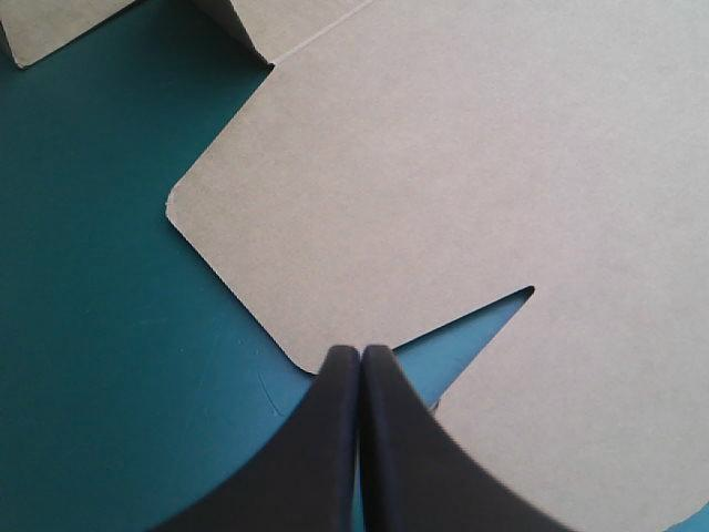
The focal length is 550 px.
What's the along-axis gap between the gripper tips and the notch @ 486,316? A rough figure will do. Spell it out.
One hundred eight millimetres
How far should you strafe to line up with the notch @ 486,316? A rough figure will do. Spell it out.
Right by fifty-six millimetres
